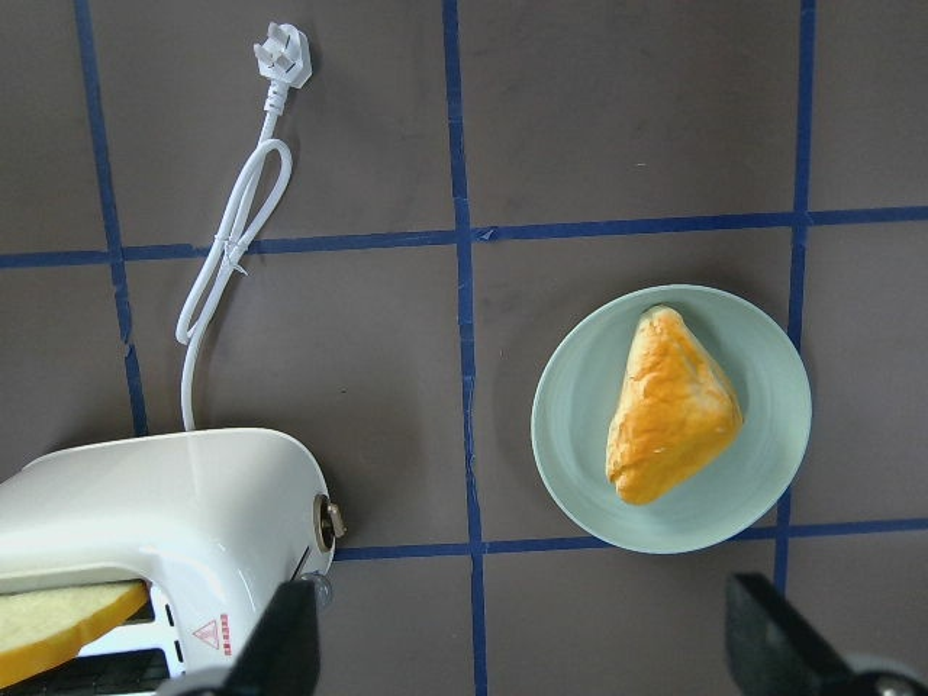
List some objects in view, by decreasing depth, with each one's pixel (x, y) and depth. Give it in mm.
light green plate: [576, 395], 487 mm
yellow bread slice: [677, 409], 445 mm
white power cord: [283, 58], 432 mm
white toaster: [212, 522], 361 mm
yellow bread slice: [41, 631], 299 mm

